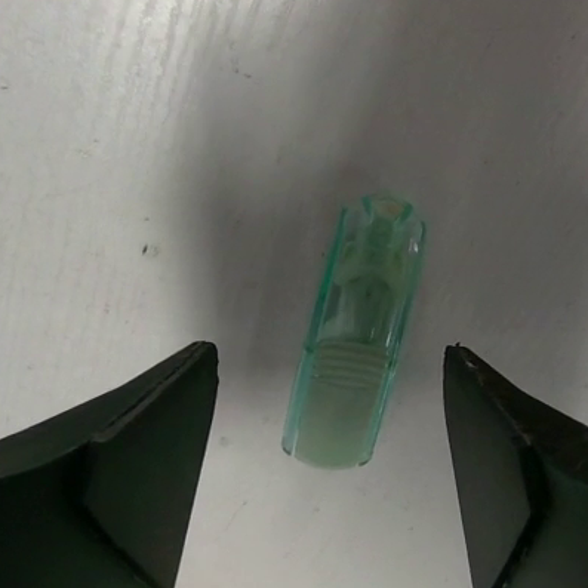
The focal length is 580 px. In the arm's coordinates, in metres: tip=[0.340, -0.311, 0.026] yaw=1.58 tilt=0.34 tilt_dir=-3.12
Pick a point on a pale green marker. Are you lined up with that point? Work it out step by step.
Pale green marker: at (360, 323)
Where the gripper would land: (327, 356)
Error right in the picture ~ 0.008 m
Error up in the picture ~ 0.010 m
Picture right, in the arm's axes = (cos(yaw), sin(yaw)) = (cos(1.58), sin(1.58)) = (-0.009, 1.000)
Picture up, in the arm's axes = (-sin(yaw), cos(yaw)) = (-1.000, -0.009)
Move = error right * picture right + error up * picture up = 0.008 * (-0.009, 1.000) + 0.010 * (-1.000, -0.009) = (-0.010, 0.008) m
Target = tip + move = (0.340, -0.311) + (-0.010, 0.008) = (0.330, -0.303) m
Length of the move = sqrt((-0.010)**2 + 0.008**2) = 0.013 m
Lined up (within 0.02 m)? 0.013 < 0.02, so yes
